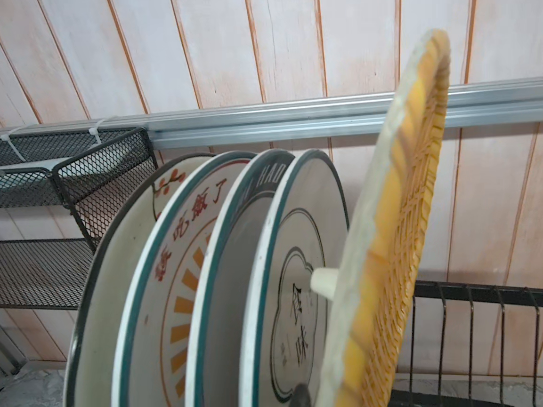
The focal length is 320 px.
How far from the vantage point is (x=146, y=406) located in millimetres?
120

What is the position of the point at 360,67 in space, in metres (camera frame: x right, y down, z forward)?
(0.091, -0.128, 0.315)

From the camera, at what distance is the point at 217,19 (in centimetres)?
33.5

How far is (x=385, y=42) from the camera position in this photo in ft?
0.98

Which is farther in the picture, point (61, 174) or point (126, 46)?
point (126, 46)

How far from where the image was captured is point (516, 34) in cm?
26.4

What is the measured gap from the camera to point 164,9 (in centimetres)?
34.5

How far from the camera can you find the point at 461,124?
26.4cm

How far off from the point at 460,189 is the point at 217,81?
293 millimetres

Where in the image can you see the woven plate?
[395, 242]

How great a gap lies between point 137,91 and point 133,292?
1.055ft

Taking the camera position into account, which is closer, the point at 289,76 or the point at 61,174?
the point at 61,174

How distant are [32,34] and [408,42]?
0.39 meters

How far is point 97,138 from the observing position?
0.36m

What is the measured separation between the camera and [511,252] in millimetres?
347

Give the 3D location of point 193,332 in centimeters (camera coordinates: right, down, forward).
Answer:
(-2.4, 4.0, 10.7)

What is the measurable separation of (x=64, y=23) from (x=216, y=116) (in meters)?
0.19
